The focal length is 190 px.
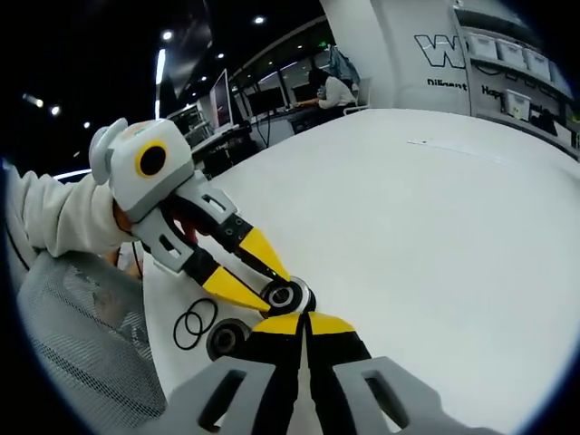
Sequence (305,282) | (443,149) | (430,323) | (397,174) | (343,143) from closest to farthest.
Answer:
1. (430,323)
2. (305,282)
3. (397,174)
4. (443,149)
5. (343,143)

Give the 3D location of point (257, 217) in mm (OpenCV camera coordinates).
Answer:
(-58, -9, 273)

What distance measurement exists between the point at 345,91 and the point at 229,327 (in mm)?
2332

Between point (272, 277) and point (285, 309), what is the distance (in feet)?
0.09

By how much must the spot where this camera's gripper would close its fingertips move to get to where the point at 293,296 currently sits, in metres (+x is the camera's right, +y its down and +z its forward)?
(-0.008, -0.009, 0.004)

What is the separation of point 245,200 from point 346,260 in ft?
0.75

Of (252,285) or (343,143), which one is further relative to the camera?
(343,143)

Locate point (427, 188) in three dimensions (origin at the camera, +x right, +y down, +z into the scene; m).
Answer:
(0.170, -0.045, 0.209)

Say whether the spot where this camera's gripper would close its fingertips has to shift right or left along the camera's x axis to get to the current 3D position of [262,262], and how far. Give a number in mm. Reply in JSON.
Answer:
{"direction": "left", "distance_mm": 30}

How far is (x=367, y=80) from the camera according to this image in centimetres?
165.9

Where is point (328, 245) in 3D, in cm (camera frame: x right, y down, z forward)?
(3.0, 2.2, 18.8)

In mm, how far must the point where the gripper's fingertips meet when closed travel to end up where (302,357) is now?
34

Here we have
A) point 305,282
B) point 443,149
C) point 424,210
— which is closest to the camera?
point 305,282

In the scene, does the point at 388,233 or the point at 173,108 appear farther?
the point at 173,108

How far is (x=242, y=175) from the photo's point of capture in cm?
46.5

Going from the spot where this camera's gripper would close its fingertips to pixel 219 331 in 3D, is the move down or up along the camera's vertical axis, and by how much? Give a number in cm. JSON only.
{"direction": "down", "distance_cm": 2.0}

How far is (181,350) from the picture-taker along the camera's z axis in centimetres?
12.7

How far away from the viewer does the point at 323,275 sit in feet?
0.53

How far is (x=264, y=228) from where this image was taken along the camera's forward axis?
0.800 feet

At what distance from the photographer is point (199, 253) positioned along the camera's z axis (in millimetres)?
124

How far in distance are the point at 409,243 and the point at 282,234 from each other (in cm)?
13.9

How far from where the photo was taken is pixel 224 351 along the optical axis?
0.342ft

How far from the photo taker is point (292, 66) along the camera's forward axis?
288.6cm

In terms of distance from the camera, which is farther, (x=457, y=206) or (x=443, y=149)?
(x=443, y=149)

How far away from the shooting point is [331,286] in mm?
150

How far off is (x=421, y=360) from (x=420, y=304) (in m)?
0.04

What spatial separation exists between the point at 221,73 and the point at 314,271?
0.77 m
